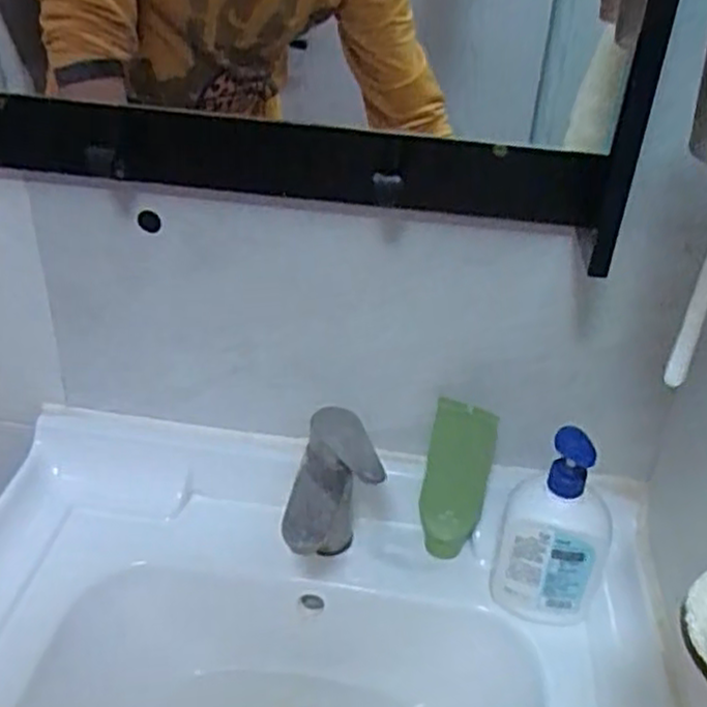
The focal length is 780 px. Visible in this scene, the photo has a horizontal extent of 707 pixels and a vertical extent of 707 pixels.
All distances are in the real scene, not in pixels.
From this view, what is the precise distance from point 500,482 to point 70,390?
442 millimetres

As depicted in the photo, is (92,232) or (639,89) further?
(92,232)

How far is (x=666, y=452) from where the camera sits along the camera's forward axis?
709 millimetres

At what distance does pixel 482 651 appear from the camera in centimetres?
69.8

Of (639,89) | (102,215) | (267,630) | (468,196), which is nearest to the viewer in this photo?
(639,89)

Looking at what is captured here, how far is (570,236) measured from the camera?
2.003 ft

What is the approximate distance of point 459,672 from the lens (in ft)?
2.311

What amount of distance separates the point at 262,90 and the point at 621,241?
0.722 meters

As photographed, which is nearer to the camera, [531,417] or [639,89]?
[639,89]

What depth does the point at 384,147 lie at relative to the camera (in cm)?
53.8

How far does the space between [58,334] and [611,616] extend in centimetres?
58.2

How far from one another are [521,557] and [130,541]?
367mm

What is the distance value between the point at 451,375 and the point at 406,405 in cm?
5.7

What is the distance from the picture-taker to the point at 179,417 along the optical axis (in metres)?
0.786

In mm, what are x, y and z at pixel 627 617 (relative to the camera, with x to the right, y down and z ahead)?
(240, 231, 673)

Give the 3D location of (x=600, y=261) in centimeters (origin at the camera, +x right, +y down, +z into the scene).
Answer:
(17.0, -6.3, 52.7)

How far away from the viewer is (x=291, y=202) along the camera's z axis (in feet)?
2.053

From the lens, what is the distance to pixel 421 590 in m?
0.730

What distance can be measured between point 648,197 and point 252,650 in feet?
1.759

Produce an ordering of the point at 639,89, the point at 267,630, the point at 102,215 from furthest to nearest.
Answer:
the point at 267,630, the point at 102,215, the point at 639,89

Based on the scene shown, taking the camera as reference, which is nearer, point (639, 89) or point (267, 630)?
point (639, 89)

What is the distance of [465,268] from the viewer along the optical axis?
2.163 ft

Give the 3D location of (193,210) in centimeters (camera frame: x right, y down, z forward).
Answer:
(-13.3, -11.9, 64.8)
